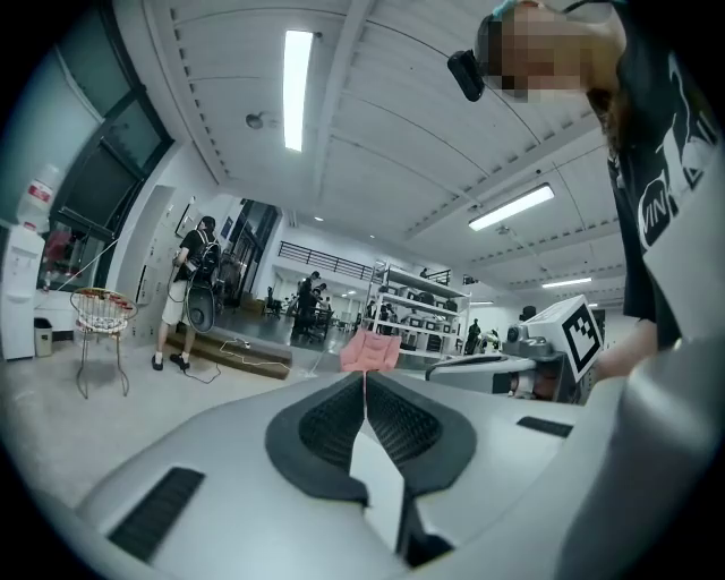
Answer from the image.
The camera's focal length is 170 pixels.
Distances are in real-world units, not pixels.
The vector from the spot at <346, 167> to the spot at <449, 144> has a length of 4.3 feet.
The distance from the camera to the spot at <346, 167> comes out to 6.7 feet.
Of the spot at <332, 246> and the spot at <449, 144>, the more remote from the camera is the spot at <332, 246>.
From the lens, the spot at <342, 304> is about 16.1 feet away.
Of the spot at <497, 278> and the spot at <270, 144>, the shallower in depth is the spot at <270, 144>.
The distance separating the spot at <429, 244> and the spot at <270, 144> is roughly 11.2 feet.
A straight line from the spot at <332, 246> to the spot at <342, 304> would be 5.7 feet long.
